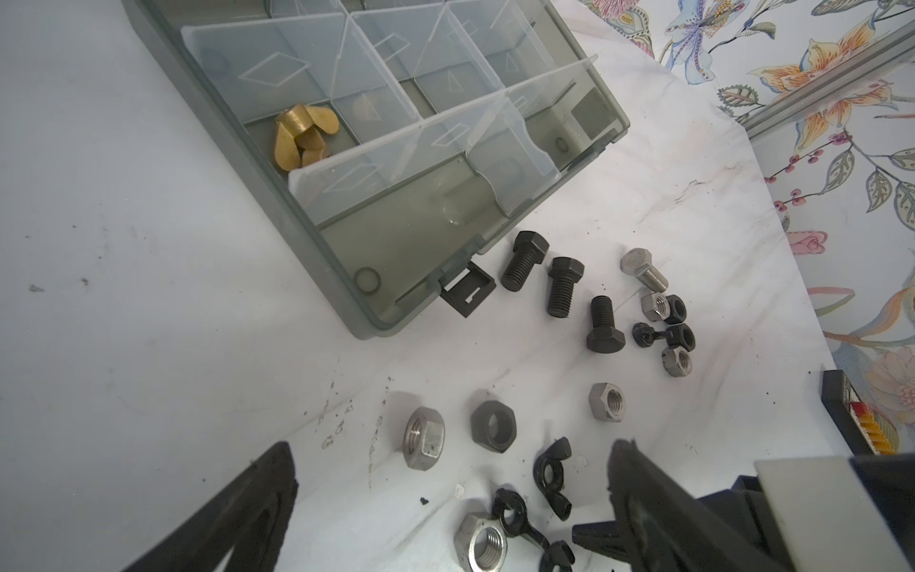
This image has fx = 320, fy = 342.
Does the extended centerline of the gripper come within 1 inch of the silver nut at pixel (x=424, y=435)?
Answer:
No
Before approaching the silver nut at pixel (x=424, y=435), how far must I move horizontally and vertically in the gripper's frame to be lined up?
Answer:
Left by 0.5 inches, then down by 1.7 inches
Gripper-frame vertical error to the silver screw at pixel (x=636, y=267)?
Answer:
Down by 1.5 inches
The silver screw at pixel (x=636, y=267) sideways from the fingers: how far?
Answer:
Right by 6.8 inches
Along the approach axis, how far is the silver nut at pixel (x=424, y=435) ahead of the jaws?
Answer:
1.7 inches
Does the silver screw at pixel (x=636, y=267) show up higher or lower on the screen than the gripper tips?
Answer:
Higher
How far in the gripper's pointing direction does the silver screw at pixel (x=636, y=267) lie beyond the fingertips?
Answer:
8.1 inches
